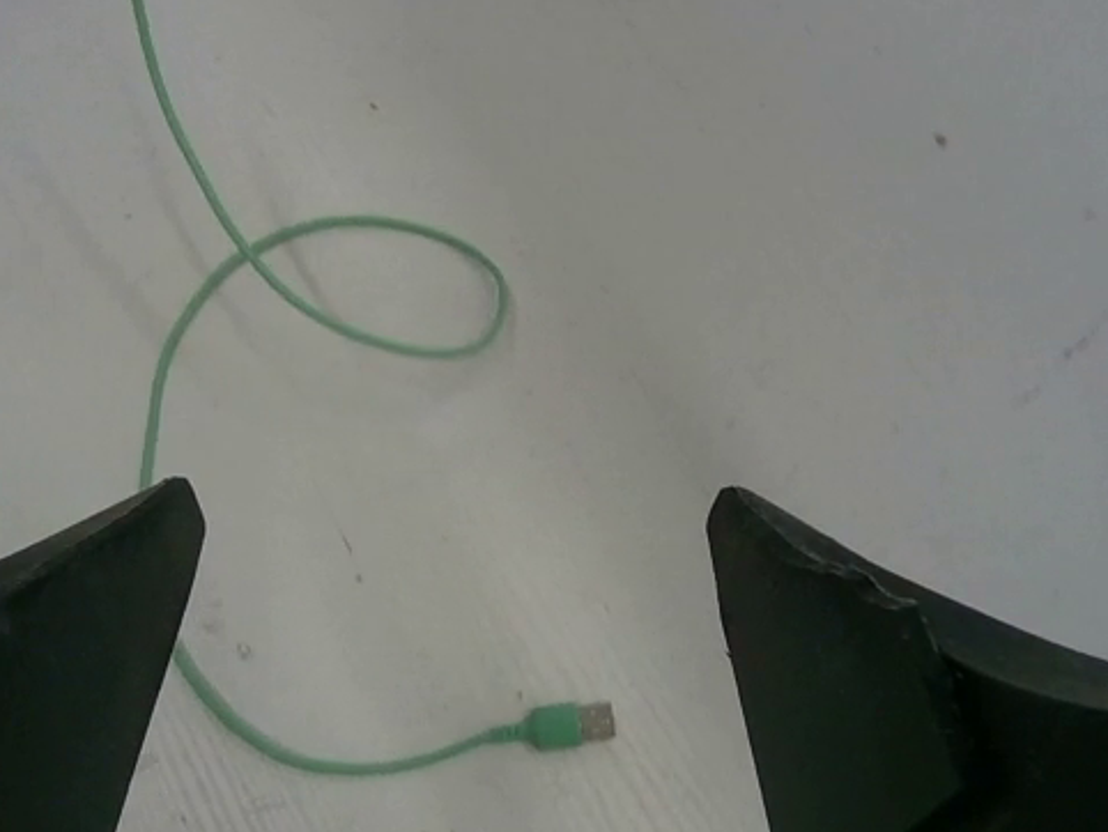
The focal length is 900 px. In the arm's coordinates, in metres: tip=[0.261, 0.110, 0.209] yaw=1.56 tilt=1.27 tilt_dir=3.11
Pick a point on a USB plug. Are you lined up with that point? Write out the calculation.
USB plug: at (564, 722)
Where the gripper would land if lowered vertically: (431, 652)
Offset right in the picture ≈ 0.048 m
Offset up in the picture ≈ -0.023 m
Picture right, in the arm's axes = (cos(yaw), sin(yaw)) = (cos(1.56), sin(1.56)) = (0.011, 1.000)
Picture up, in the arm's axes = (-sin(yaw), cos(yaw)) = (-1.000, 0.011)
Move = offset right × picture right + offset up × picture up = 0.048 × (0.011, 1.000) + (-0.023) × (-1.000, 0.011) = (0.024, 0.048) m
Target = tip + move = (0.261, 0.110) + (0.024, 0.048) = (0.285, 0.158) m
Length of the move = √(0.024² + 0.048²) = 0.054 m
Lined up (within 0.02 m)? 0.054 ≥ 0.02, so no
